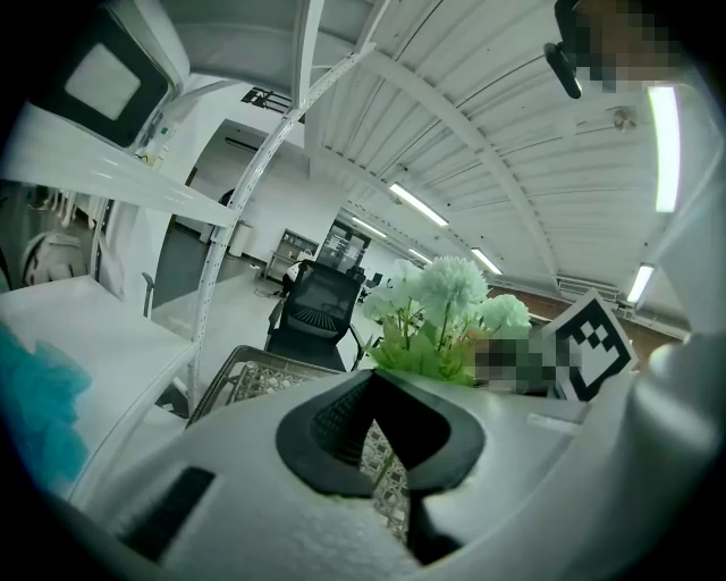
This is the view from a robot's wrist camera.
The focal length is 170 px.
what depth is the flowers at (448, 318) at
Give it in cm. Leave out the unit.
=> 14.7
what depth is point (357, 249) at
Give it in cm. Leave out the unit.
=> 448.9
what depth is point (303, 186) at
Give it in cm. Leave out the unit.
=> 359.2
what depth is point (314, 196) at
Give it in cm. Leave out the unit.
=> 374.4
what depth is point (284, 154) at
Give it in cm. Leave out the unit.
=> 312.7
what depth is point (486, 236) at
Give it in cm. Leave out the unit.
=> 306.8
